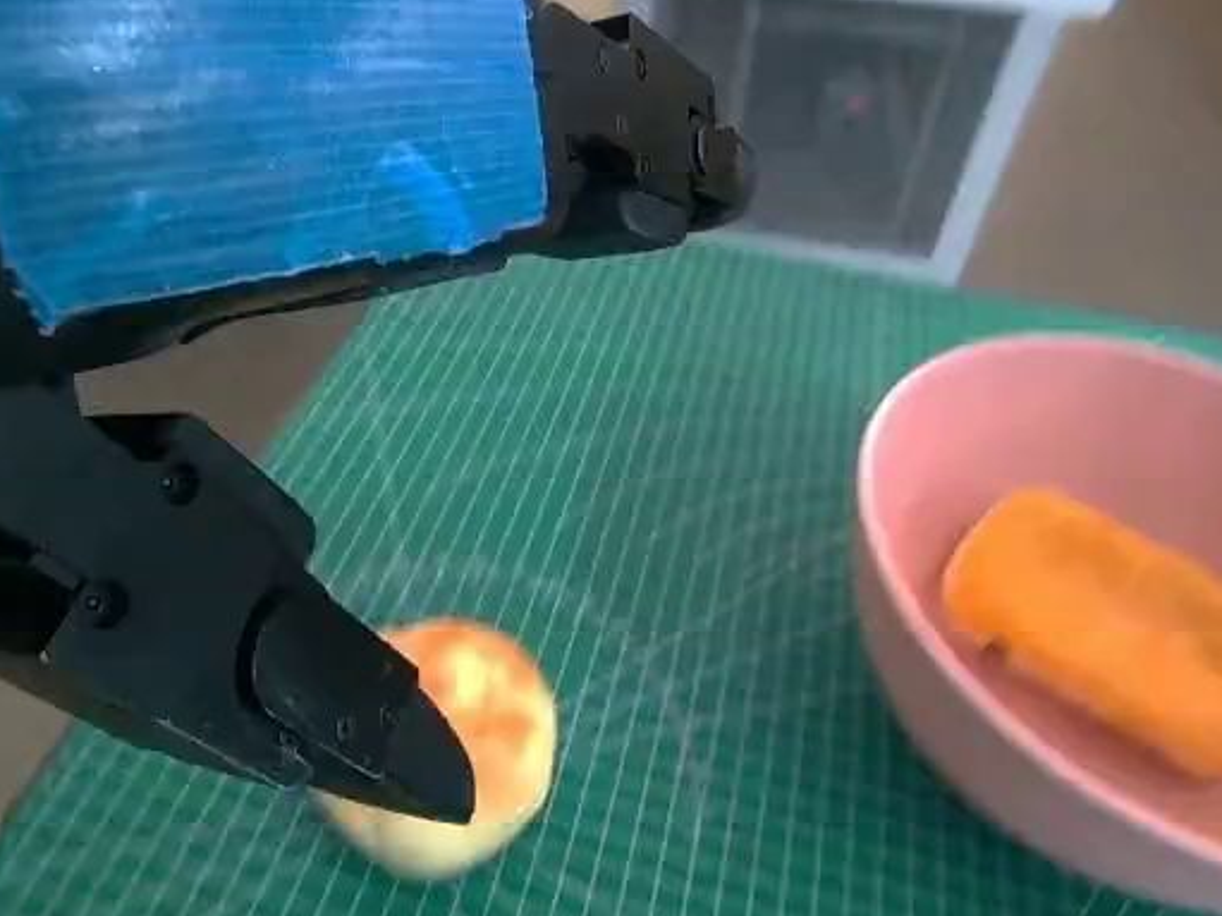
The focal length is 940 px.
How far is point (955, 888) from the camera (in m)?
0.293
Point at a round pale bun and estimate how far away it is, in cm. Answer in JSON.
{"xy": [510, 733], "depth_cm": 27.7}
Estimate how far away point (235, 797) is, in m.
0.304
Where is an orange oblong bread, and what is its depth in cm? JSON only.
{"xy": [1122, 630], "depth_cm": 28.1}
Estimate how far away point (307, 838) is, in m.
0.296
